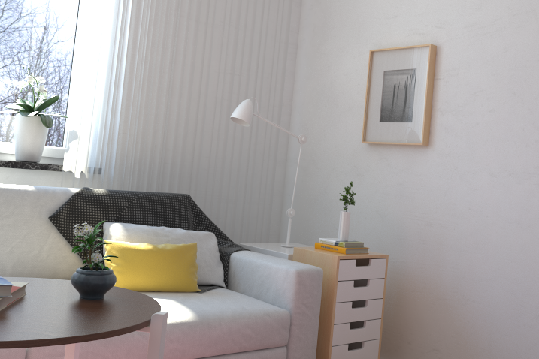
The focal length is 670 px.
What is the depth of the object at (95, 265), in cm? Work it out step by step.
Edges: (101, 221), (97, 299)
Actual size ≈ 17.5 cm
Apparent size = √((101 − 97)² + (299 − 221)²) = 78 px
Distance = focal length × actual size / apparent size = 670 × 17.5 / 78 = 150.3 cm
